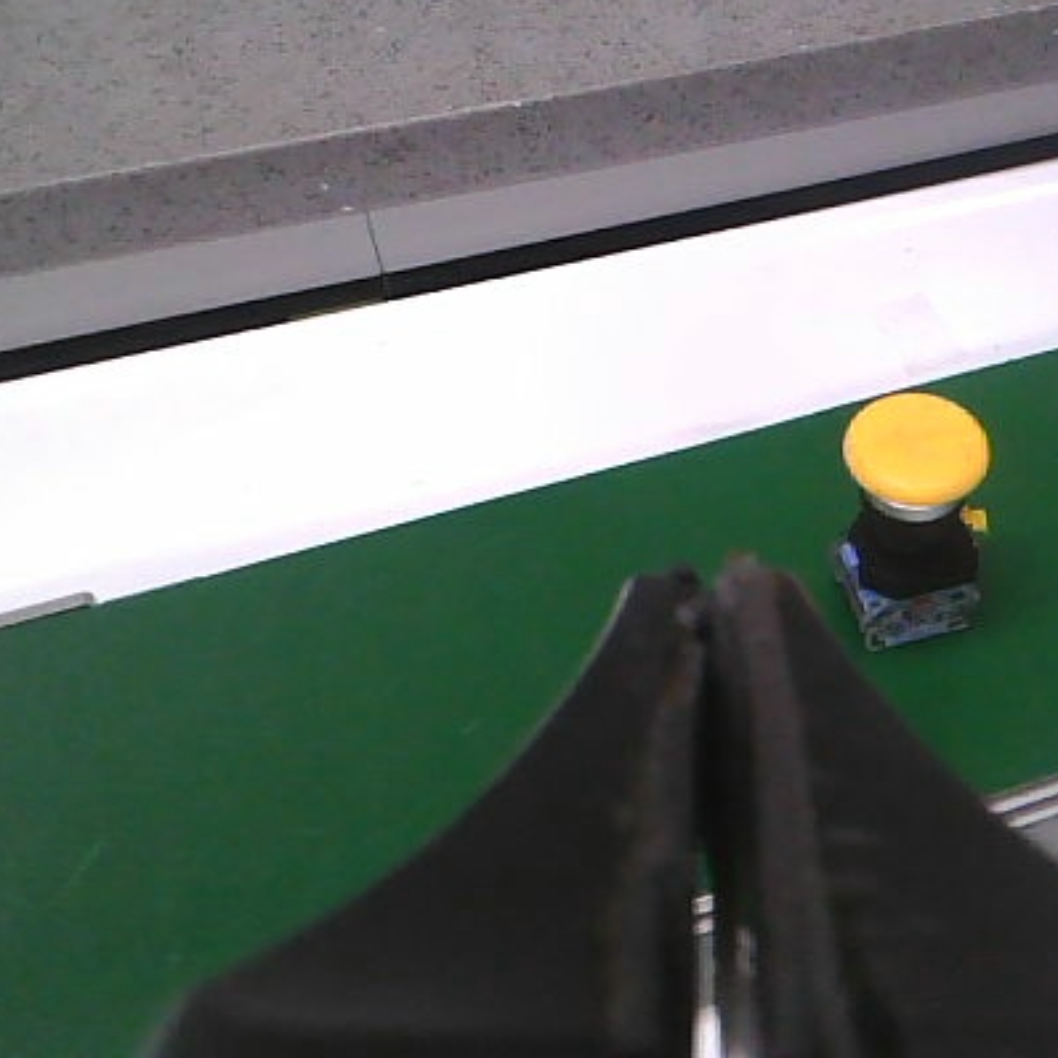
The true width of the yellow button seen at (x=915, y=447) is 3.7 cm.
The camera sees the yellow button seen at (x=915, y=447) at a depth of 33.7 cm.
